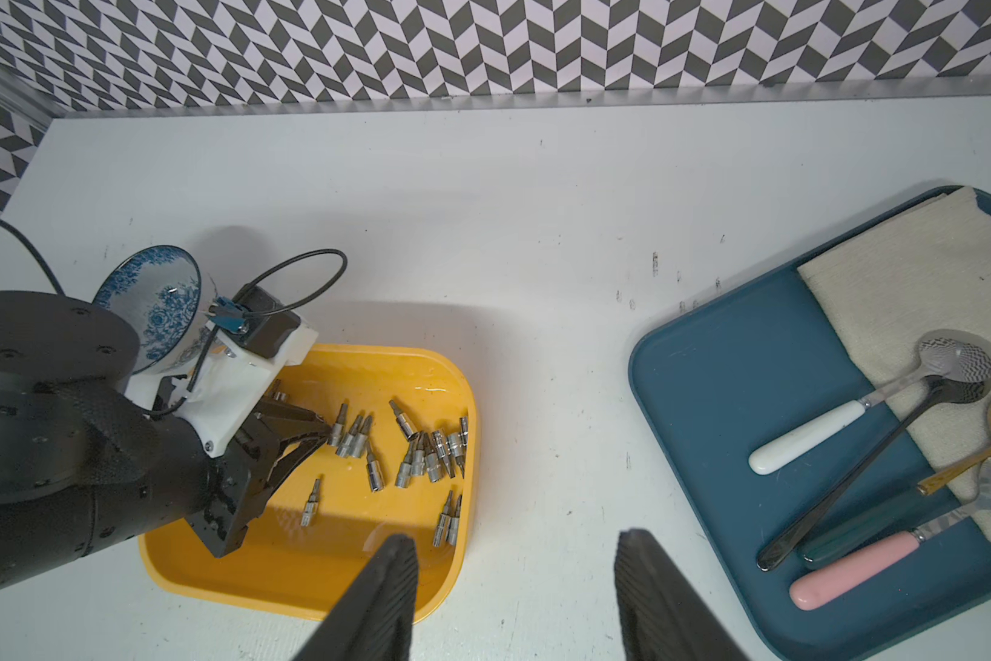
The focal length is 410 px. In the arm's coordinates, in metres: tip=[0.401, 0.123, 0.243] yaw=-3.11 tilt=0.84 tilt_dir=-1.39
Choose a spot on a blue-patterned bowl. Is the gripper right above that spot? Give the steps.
Blue-patterned bowl: pixel (149, 292)
Going straight down, the gripper lands at: (532, 494)
Offset right in the picture ≈ -0.364 m
Offset up in the picture ≈ 0.167 m
Picture right, in the arm's axes = (cos(yaw), sin(yaw)) = (cos(-3.11), sin(-3.11)) = (-1.000, -0.032)
Picture up, in the arm's axes = (-sin(yaw), cos(yaw)) = (0.032, -1.000)
Move = offset right × picture right + offset up × picture up = -0.364 × (-1.000, -0.032) + 0.167 × (0.032, -1.000) = (0.369, -0.155) m
Target = tip + move = (0.401, 0.123) + (0.369, -0.155) = (0.770, -0.032) m
Length of the move = √(0.369² + (-0.155)²) = 0.400 m
Lined up (within 0.02 m)? 0.400 ≥ 0.02, so no
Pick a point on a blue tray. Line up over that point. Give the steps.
Blue tray: pixel (728, 387)
Going straight down, the gripper lands at: (532, 494)
Offset right in the picture ≈ 0.152 m
Offset up in the picture ≈ 0.073 m
Picture right, in the arm's axes = (cos(yaw), sin(yaw)) = (cos(-3.11), sin(-3.11)) = (-1.000, -0.032)
Picture up, in the arm's axes = (-sin(yaw), cos(yaw)) = (0.032, -1.000)
Move = offset right × picture right + offset up × picture up = 0.152 × (-1.000, -0.032) + 0.073 × (0.032, -1.000) = (-0.150, -0.078) m
Target = tip + move = (0.401, 0.123) + (-0.150, -0.078) = (0.251, 0.045) m
Length of the move = √((-0.150)² + (-0.078)²) = 0.169 m
Already lined up (within 0.02 m)? 0.169 ≥ 0.02, so no
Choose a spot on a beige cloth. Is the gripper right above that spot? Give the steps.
Beige cloth: pixel (918, 274)
Going straight down, the gripper lands at: (532, 494)
Offset right in the picture ≈ 0.293 m
Offset up in the picture ≈ 0.147 m
Picture right, in the arm's axes = (cos(yaw), sin(yaw)) = (cos(-3.11), sin(-3.11)) = (-1.000, -0.032)
Picture up, in the arm's axes = (-sin(yaw), cos(yaw)) = (0.032, -1.000)
Move = offset right × picture right + offset up × picture up = 0.293 × (-1.000, -0.032) + 0.147 × (0.032, -1.000) = (-0.288, -0.156) m
Target = tip + move = (0.401, 0.123) + (-0.288, -0.156) = (0.113, -0.033) m
Length of the move = √((-0.288)² + (-0.156)²) = 0.328 m
Lined up (within 0.02 m)? 0.328 ≥ 0.02, so no
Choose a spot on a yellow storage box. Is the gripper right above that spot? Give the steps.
Yellow storage box: pixel (289, 577)
Going straight down, the gripper lands at: (532, 494)
Offset right in the picture ≈ -0.180 m
Offset up in the picture ≈ -0.053 m
Picture right, in the arm's axes = (cos(yaw), sin(yaw)) = (cos(-3.11), sin(-3.11)) = (-1.000, -0.032)
Picture up, in the arm's axes = (-sin(yaw), cos(yaw)) = (0.032, -1.000)
Move = offset right × picture right + offset up × picture up = -0.180 × (-1.000, -0.032) + (-0.053) × (0.032, -1.000) = (0.178, 0.059) m
Target = tip + move = (0.401, 0.123) + (0.178, 0.059) = (0.579, 0.182) m
Length of the move = √(0.178² + 0.059²) = 0.188 m
Lined up (within 0.02 m)? 0.188 ≥ 0.02, so no
